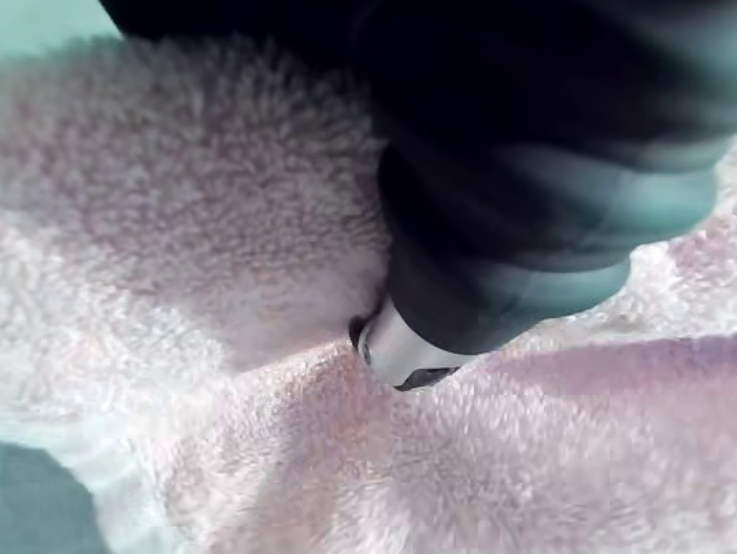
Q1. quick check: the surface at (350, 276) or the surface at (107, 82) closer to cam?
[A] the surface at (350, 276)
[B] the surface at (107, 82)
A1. [B] the surface at (107, 82)

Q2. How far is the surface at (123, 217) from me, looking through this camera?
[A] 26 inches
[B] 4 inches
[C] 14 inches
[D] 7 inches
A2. [B] 4 inches

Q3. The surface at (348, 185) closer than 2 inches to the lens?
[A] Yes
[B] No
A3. [B] No

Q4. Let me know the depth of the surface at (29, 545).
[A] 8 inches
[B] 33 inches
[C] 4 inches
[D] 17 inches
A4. [A] 8 inches

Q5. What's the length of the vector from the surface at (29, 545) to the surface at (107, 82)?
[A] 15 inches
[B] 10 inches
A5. [B] 10 inches

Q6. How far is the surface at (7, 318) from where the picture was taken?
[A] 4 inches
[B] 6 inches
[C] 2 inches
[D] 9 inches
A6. [A] 4 inches

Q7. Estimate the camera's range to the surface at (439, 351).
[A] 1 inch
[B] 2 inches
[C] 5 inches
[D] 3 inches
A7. [D] 3 inches

